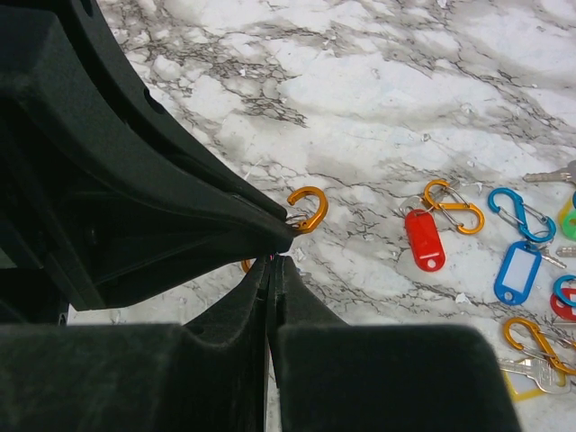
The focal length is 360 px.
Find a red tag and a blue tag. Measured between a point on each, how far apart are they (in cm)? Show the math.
Red tag: at (427, 247), depth ≈ 26.5 cm
Blue tag: at (515, 281), depth ≈ 24.9 cm
Offset in the image plane ≈ 6.1 cm
Depth offset = 26.5 - 24.9 = 1.6 cm
Distance = √(offset in the image plane² + depth offset²) = √(6.1² + 1.6²) = 6.3 cm
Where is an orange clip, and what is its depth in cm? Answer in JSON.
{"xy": [304, 227], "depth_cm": 16.2}
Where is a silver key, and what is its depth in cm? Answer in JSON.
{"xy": [559, 175], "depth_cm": 26.8}
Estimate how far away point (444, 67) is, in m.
0.317
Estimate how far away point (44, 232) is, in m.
0.087
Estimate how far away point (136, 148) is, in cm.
8.9
